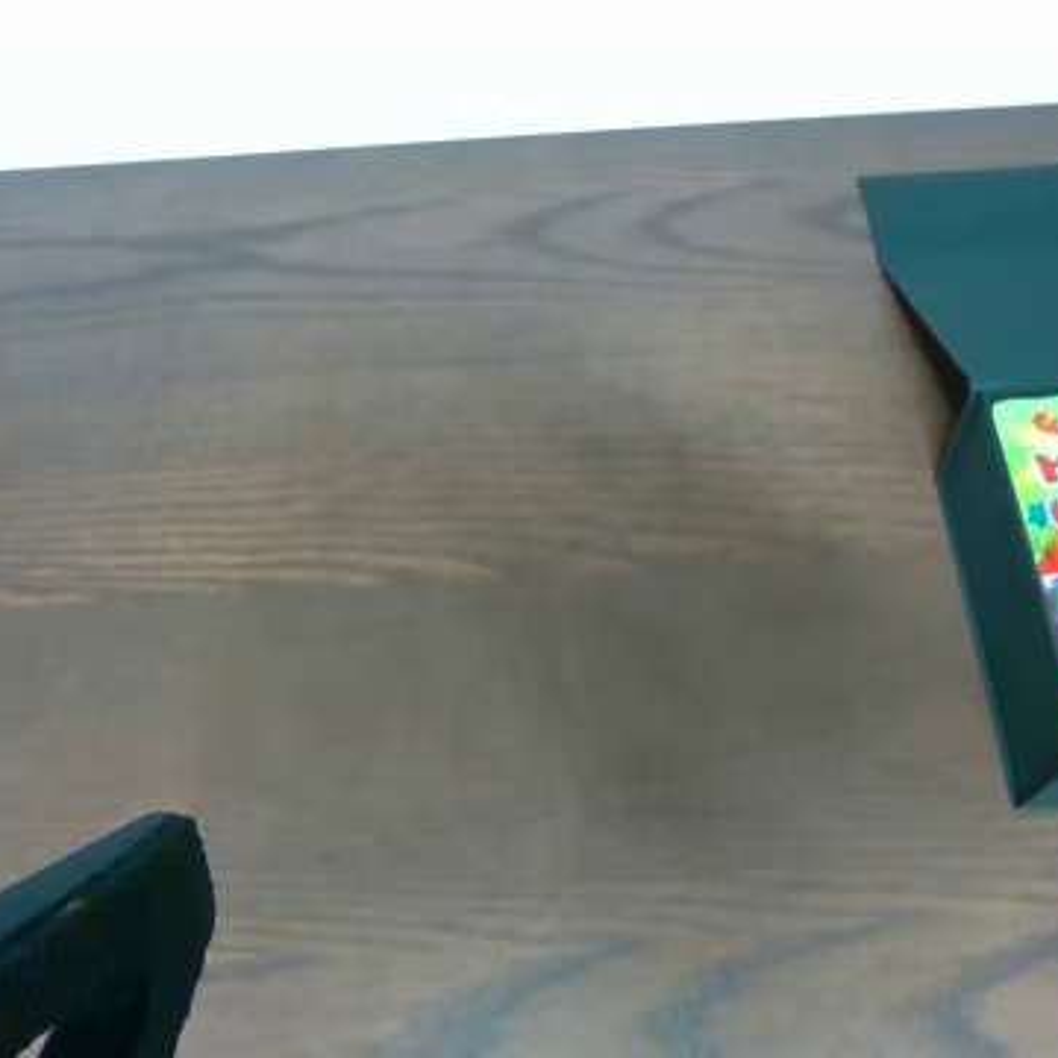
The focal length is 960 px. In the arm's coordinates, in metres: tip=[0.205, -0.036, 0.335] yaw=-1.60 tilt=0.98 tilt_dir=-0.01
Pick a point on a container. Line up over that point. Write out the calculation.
Container: pixel (1030, 662)
Going straight down, the gripper lands at: (655, 1033)
Error right in the picture ≈ 0.166 m
Error up in the picture ≈ 0.145 m
Picture right, in the arm's axes = (cos(yaw), sin(yaw)) = (cos(-1.60), sin(-1.60)) = (-0.029, -1.000)
Picture up, in the arm's axes = (-sin(yaw), cos(yaw)) = (1.000, -0.029)
Move = error right × picture right + error up × picture up = 0.166 × (-0.029, -1.000) + 0.145 × (1.000, -0.029) = (0.140, -0.170) m
New position = tip + move = (0.205, -0.036) + (0.140, -0.170) = (0.345, -0.206) m
Length of the move = √(0.140² + (-0.170)²) = 0.220 m
Lined up already (within 0.02 m)? 0.220 ≥ 0.02, so no
